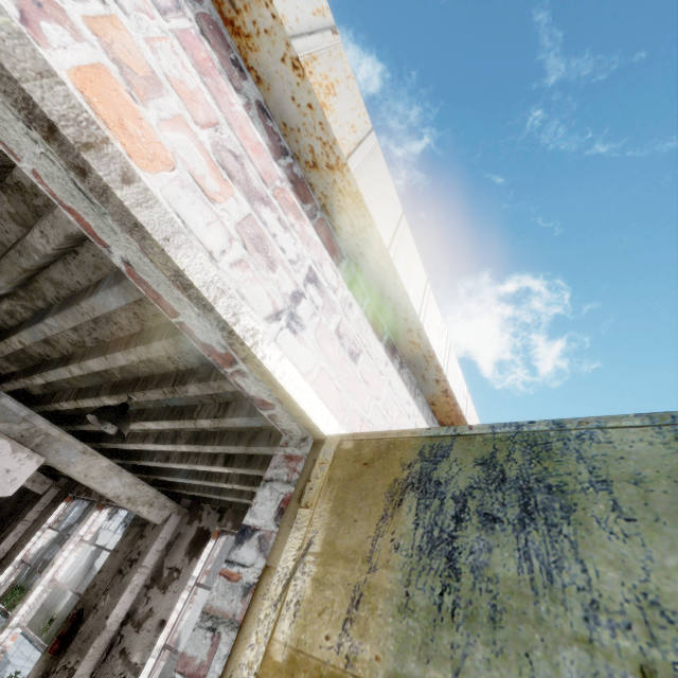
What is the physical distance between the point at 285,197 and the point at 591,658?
1.82m

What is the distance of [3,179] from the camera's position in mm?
2207

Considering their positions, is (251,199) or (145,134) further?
(251,199)

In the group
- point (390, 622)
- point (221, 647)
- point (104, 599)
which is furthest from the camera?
point (104, 599)

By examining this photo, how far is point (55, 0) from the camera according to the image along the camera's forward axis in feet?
3.04

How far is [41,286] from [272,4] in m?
3.03

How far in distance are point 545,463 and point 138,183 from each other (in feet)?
4.82

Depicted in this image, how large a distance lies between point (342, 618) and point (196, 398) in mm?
3113

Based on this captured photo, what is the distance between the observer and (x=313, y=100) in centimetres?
157

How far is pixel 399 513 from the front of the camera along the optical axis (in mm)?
1121

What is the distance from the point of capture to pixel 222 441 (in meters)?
4.00

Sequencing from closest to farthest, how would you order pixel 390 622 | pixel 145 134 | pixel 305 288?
pixel 390 622 → pixel 145 134 → pixel 305 288

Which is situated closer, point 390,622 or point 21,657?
point 390,622

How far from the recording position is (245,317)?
1.30 meters

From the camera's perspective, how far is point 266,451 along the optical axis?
12.1ft

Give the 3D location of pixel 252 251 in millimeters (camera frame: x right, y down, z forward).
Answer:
(-359, -364, 1410)

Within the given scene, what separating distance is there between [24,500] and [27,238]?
12.2m

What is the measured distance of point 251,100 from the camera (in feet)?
5.10

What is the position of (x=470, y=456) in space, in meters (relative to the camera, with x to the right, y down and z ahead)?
(0.44, 0.39, 1.13)

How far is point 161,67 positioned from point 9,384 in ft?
18.9

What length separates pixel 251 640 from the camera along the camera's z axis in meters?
1.09

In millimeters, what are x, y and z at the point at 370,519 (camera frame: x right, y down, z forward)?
(107, 620, 1164)

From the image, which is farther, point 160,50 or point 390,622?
point 160,50
